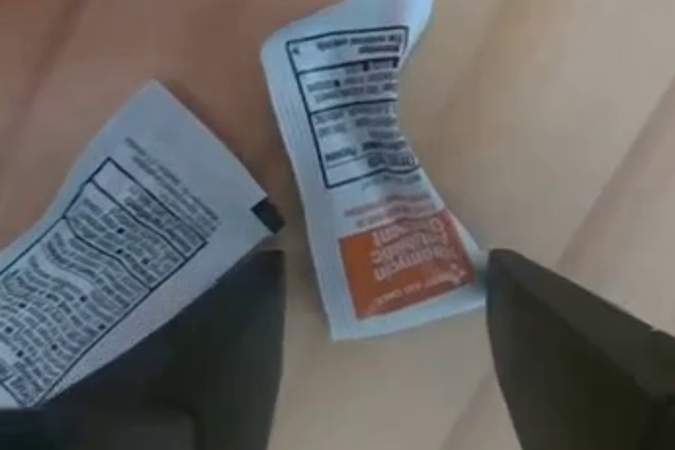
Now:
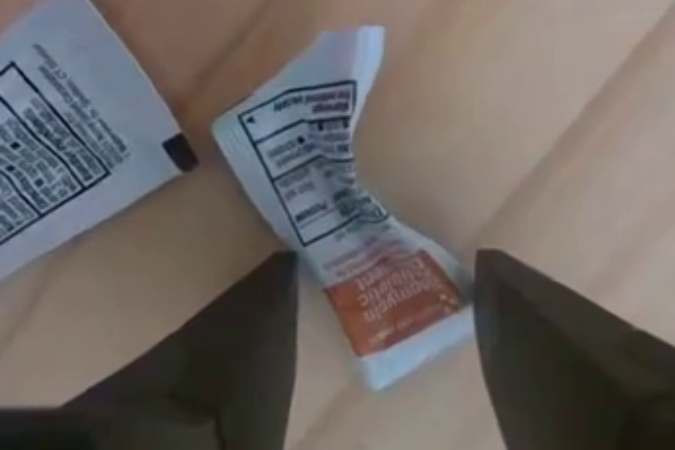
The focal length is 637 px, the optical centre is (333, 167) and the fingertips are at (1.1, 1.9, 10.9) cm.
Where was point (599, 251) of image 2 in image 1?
out of view
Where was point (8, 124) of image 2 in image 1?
[112, 212]
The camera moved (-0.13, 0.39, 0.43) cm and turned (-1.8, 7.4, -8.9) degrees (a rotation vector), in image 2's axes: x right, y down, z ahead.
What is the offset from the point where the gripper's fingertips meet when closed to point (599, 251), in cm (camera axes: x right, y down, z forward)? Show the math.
Match in image 1: out of view, so can't triangulate
Estimated depth ≈ 12.1 cm
Right of the camera = (x - centre x) * depth / focal length = (599 - 333) * 12.1 / 637 = 5.1 cm
Down from the camera = (y - centre y) * depth / focal length = (251 - 167) * 12.1 / 637 = 1.6 cm
From the fingertips = (right, down, depth) - fingertips = (5.1, 1.6, 12.1) - (1.1, 1.9, 10.9) = (4.0, -0.3, 1.2) cm
If I closed now, would that point be between the fingertips? maybe
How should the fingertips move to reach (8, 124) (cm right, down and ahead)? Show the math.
Match in image 1: (112, 212)
Lens distortion: small
Corrected for the turn = (112, 212) rotated by (1.8, -7.4, 8.9) degrees = (12, 151)
Parallax in y = 151 - 124 = 27 px
Pixels from centre = 151 - 167 = -16 px
Depth = (focal length * move down - pixels from centre * move ahead) / parallax = (637 * 0.39 - (-16) * 0.43) / 27 = (248.43 - (-6.88)) / 27 = 255.31 / 27 = 9.5 cm
Right of the camera = (x - centre x) * depth / focal length = (8 - 333) * 9.5 / 637 = -4.8 cm
Down from the camera = (y - centre y) * depth / focal length = (124 - 167) * 9.5 / 637 = -0.6 cm
From the fingertips = (right, down, depth) - fingertips = (-4.8, -0.6, 9.5) - (1.1, 1.9, 10.9) = (-5.9, -2.5, -1.4) cm
If I closed now, would that point be between the fingertips? no
